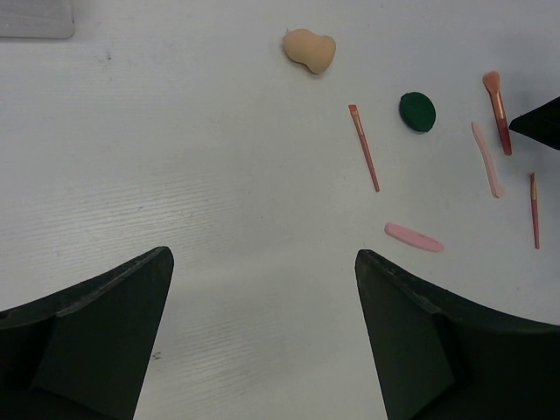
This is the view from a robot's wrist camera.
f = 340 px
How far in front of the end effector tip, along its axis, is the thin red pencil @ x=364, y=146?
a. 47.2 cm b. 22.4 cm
b
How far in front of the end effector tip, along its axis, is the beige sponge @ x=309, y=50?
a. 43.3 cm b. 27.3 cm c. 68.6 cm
b
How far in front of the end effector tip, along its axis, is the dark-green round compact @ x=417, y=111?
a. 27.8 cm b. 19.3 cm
a
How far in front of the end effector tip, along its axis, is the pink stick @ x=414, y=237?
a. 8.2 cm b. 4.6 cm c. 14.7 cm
c
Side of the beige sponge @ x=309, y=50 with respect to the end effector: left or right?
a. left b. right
b
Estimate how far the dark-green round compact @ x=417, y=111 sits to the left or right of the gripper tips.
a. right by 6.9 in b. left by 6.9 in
a
